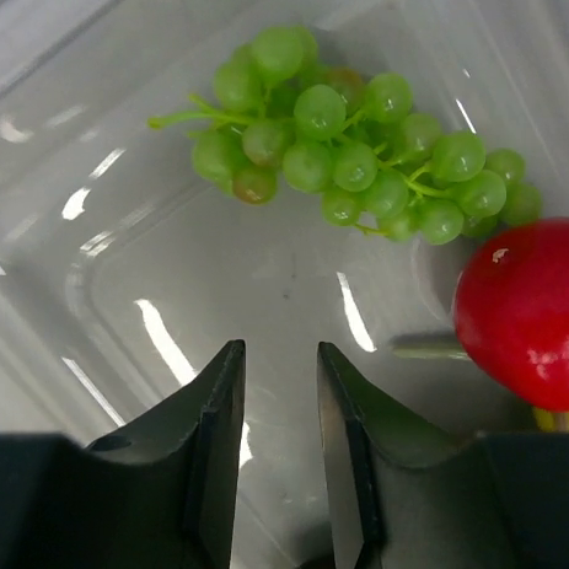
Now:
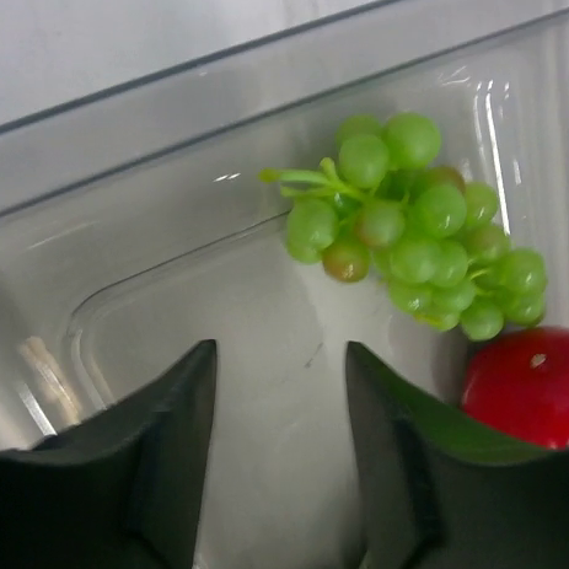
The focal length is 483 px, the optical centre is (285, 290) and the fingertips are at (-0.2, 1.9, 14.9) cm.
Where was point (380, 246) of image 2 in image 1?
[263, 163]
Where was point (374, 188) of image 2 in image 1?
[261, 109]
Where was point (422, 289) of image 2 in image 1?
[343, 198]
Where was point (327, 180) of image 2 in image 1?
[205, 113]
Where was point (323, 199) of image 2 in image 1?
[220, 132]
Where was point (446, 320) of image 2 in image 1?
[398, 227]
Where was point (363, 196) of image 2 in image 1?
[250, 119]
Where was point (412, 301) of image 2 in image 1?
[340, 213]
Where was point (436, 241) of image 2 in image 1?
[322, 145]
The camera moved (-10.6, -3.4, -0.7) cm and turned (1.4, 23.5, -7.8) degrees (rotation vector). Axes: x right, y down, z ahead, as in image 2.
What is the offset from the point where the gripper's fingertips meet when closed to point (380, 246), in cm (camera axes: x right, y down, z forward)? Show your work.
Match in image 1: (263, 163)
Lens distortion: small
Without the rotation = (263, 163) rotated by (-1.4, -23.5, 7.8) degrees = (69, 147)
Shift in x = 69 - 380 = -311 px
Pixels from centre = 69 - 285 = -216 px
Depth = (focal length × move right - pixels from centre × move ahead) / shift = (483 × (-10.6) - (-216) × (-0.7)) / (-311) = (-5119.8 - 151.2) / (-311) = -5271 / (-311) = 16.9 cm
Right of the camera = (x - centre x) × depth / focal length = (380 - 285) × 16.9 / 483 = 3.3 cm
Down from the camera = (y - centre y) × depth / focal length = (246 - 290) × 16.9 / 483 = -1.5 cm
From the fingertips = (right, down, depth) - fingertips = (3.3, -1.5, 16.9) - (-0.2, 1.9, 14.9) = (3.5, -3.4, 2.0) cm
Is that point where the fingertips would close? no
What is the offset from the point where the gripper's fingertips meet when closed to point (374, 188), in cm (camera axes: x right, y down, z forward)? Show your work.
Match in image 1: (261, 109)
Lens distortion: small
Without the rotation = (261, 109) rotated by (-1.4, -23.5, 7.8) degrees = (76, 89)
Shift in x = 76 - 374 = -298 px
Pixels from centre = 76 - 285 = -209 px
Depth = (focal length × move right - pixels from centre × move ahead) / shift = (483 × (-10.6) - (-209) × (-0.7)) / (-298) = (-5119.8 - 146.3) / (-298) = -5266.1 / (-298) = 17.7 cm
Right of the camera = (x - centre x) × depth / focal length = (374 - 285) × 17.7 / 483 = 3.3 cm
Down from the camera = (y - centre y) × depth / focal length = (188 - 290) × 17.7 / 483 = -3.7 cm
From the fingertips = (right, down, depth) - fingertips = (3.3, -3.7, 17.7) - (-0.2, 1.9, 14.9) = (3.5, -5.6, 2.8) cm
Is that point where the fingertips would close? no
